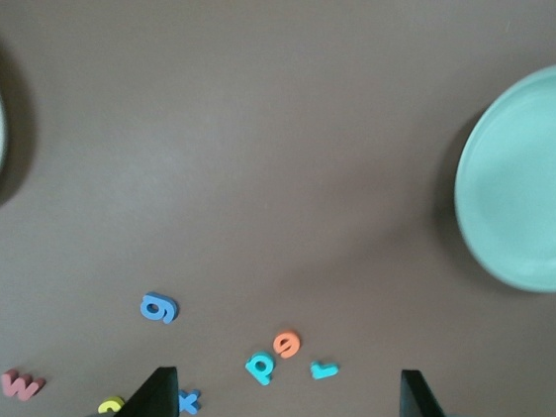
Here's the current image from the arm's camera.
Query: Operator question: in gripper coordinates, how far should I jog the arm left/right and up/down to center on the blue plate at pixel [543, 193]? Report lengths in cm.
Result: 22.7 centimetres right and 8.0 centimetres up.
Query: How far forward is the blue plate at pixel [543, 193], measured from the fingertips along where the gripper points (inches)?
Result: Around 8.1 inches.
